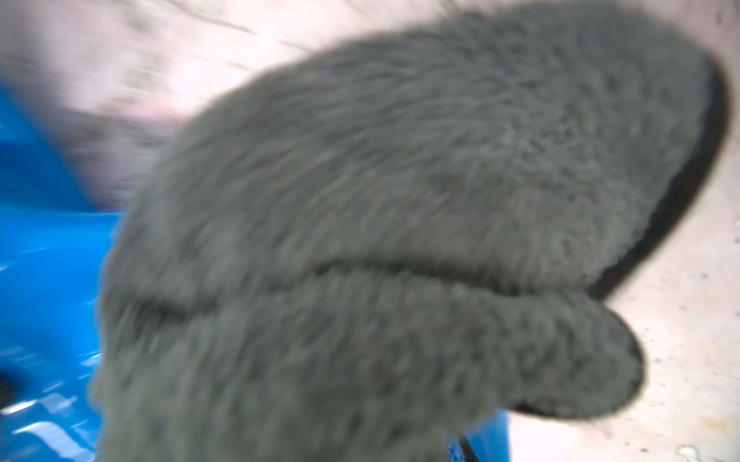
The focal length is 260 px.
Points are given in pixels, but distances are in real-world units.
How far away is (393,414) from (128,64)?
0.167 metres

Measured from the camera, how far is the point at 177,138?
0.365ft

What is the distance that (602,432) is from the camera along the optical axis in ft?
0.457

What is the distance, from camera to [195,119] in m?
0.111

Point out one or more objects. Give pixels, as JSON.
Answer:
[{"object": "dark grey cloth", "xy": [380, 239]}]

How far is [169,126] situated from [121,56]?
0.032m

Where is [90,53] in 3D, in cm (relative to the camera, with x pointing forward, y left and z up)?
(11.4, 12.1, 7.2)

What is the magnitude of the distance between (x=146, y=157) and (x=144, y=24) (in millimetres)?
52

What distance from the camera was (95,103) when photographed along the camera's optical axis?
0.119 meters

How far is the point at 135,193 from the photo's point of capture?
115mm

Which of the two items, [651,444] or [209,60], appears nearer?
[209,60]

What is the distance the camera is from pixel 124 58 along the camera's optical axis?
0.370ft

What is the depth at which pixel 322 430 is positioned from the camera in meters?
0.072

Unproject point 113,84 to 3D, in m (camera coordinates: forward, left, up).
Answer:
(0.116, 0.113, 0.061)

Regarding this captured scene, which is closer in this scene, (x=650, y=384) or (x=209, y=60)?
(x=209, y=60)

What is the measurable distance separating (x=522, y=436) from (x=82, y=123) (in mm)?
270

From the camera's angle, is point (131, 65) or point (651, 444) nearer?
point (131, 65)

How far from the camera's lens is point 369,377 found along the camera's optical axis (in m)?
0.077
